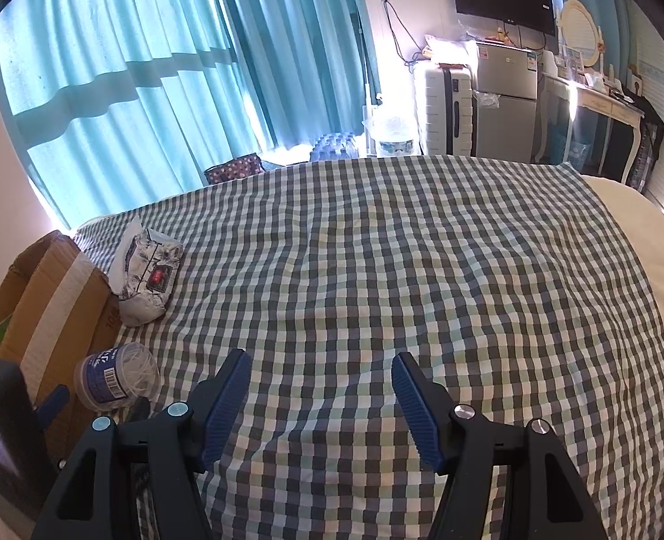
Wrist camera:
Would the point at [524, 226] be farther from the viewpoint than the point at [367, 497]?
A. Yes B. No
A. Yes

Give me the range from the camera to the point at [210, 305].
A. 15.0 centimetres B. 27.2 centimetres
B. 27.2 centimetres

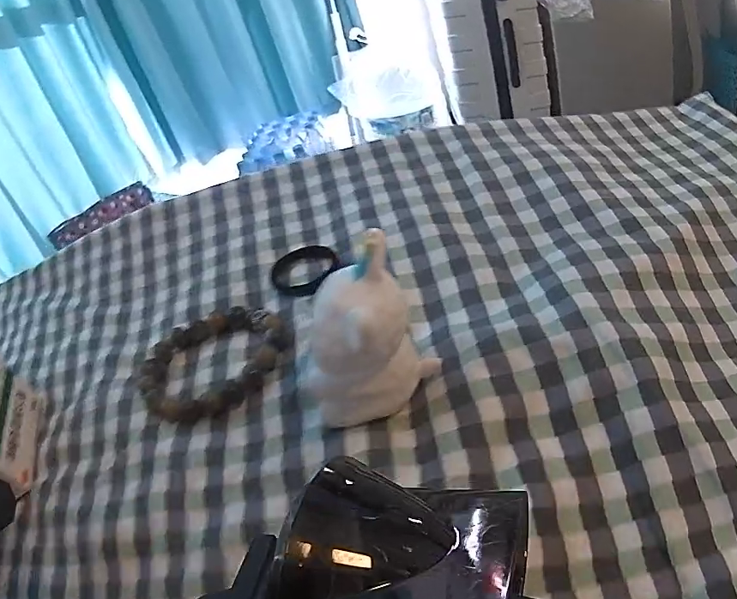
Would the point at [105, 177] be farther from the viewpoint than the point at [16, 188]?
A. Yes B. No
A. Yes

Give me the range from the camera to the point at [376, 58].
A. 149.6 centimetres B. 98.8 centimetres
A. 149.6 centimetres

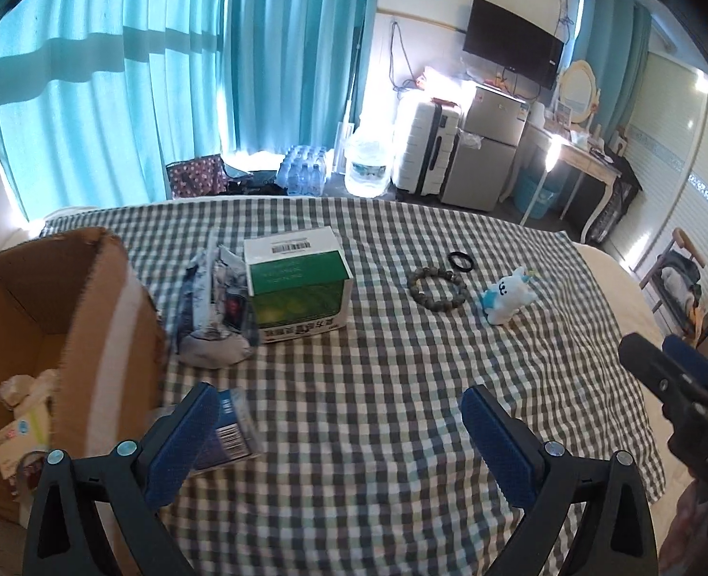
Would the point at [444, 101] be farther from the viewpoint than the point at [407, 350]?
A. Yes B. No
A. Yes

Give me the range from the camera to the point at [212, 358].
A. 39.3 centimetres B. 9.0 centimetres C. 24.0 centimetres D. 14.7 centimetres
C. 24.0 centimetres

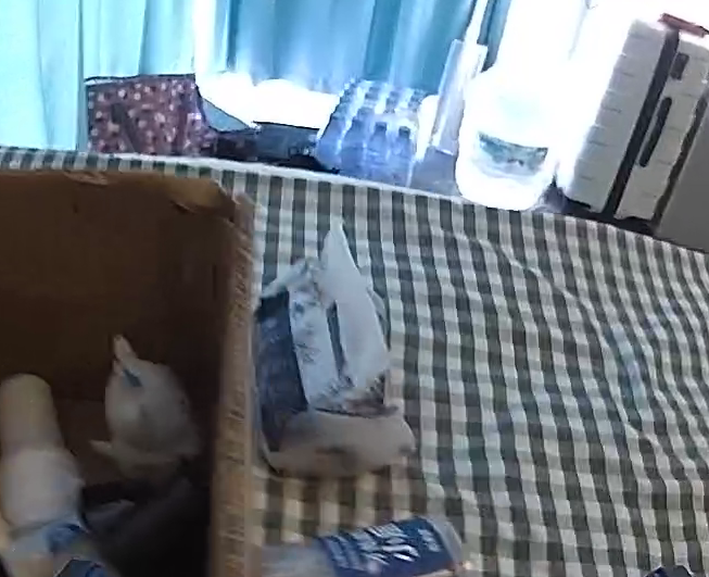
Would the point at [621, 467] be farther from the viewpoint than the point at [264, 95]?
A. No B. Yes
A. No

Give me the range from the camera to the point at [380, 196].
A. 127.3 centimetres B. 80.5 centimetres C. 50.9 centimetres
C. 50.9 centimetres

